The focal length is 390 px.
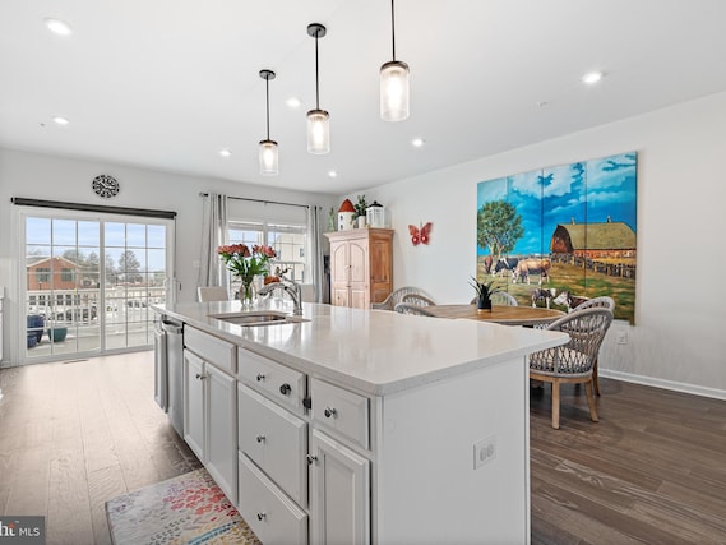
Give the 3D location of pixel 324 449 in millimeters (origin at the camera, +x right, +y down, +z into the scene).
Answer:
(-110, 509, 1132)

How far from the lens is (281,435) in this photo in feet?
4.42

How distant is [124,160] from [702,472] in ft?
20.6

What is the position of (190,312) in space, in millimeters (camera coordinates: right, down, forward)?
(-1127, 258, 2581)

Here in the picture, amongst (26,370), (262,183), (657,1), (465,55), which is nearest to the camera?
(657,1)

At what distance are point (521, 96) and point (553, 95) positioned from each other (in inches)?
10.1

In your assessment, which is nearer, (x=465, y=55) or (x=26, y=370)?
(x=465, y=55)

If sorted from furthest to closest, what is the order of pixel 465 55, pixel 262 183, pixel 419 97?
pixel 262 183
pixel 419 97
pixel 465 55

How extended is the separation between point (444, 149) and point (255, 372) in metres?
3.97

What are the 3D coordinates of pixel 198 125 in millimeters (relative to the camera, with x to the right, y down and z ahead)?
(-1641, -1463, 3935)

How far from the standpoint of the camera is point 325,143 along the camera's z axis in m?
2.27

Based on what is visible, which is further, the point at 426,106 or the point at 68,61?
the point at 426,106

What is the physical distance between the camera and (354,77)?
117 inches

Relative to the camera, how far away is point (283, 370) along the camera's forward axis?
1.32 m

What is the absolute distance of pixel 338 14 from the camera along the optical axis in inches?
88.7

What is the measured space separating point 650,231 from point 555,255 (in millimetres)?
879

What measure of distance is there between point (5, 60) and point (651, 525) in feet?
15.3

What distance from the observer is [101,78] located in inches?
117

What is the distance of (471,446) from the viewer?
120 centimetres

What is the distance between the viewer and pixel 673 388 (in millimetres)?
3560

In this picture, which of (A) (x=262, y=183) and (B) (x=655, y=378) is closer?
(B) (x=655, y=378)

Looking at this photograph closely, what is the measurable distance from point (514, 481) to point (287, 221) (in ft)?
20.2

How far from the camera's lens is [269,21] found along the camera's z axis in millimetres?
2297
